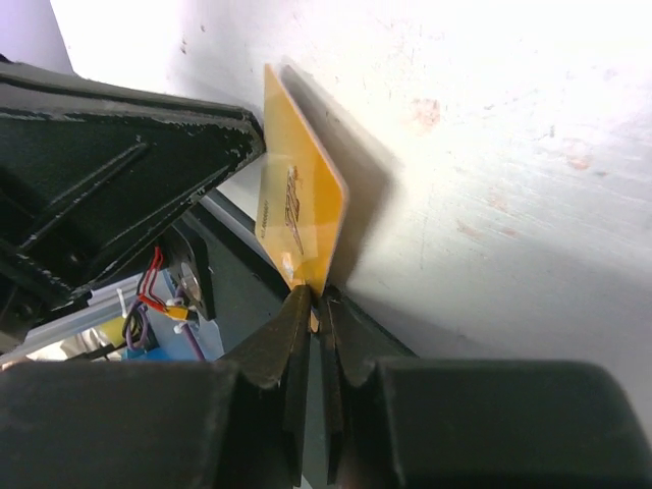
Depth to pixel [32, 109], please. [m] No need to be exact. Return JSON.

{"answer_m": 0.11}

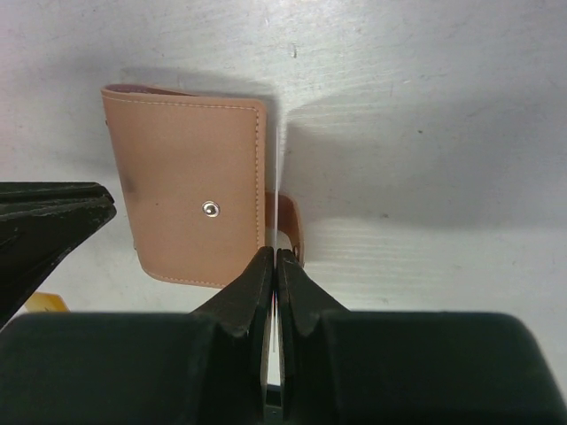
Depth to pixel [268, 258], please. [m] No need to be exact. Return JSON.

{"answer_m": 0.13}

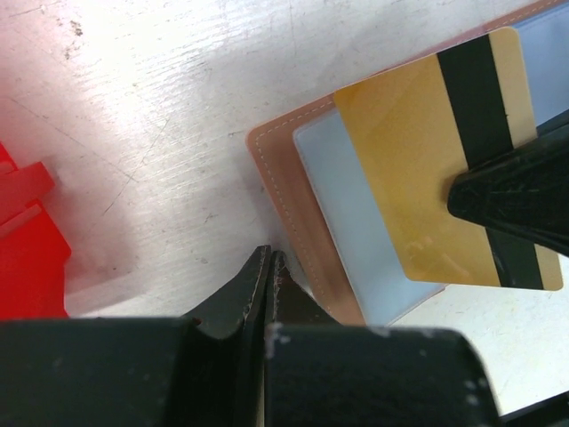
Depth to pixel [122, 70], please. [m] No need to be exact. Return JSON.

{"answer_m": 0.12}

